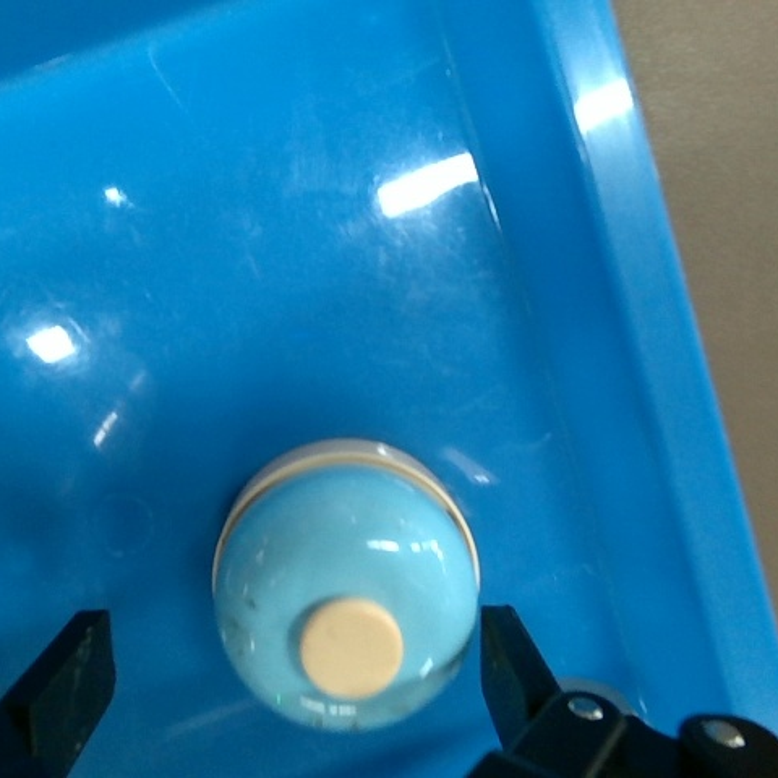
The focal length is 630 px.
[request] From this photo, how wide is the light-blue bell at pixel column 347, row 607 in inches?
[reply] 2.3 inches
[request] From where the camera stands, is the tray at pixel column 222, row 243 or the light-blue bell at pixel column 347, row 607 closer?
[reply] The light-blue bell
